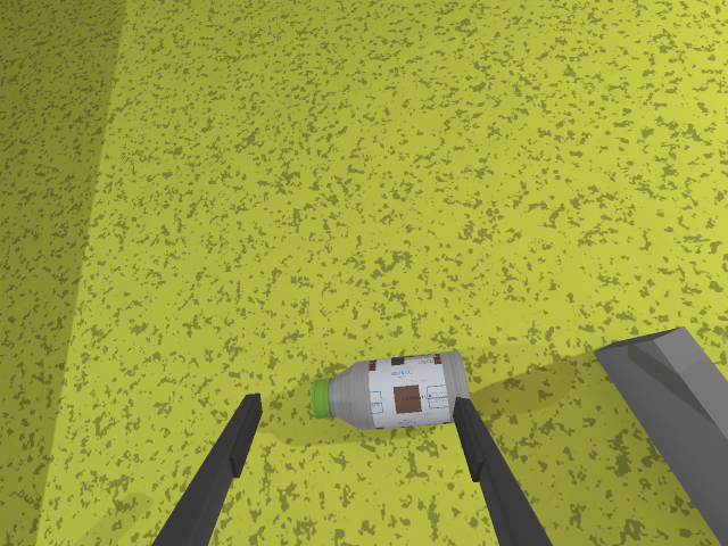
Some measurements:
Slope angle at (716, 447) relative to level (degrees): 90
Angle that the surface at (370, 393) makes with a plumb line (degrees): 88
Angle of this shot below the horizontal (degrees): 69
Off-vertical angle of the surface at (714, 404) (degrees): 90
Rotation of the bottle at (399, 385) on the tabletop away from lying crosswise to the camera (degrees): 5
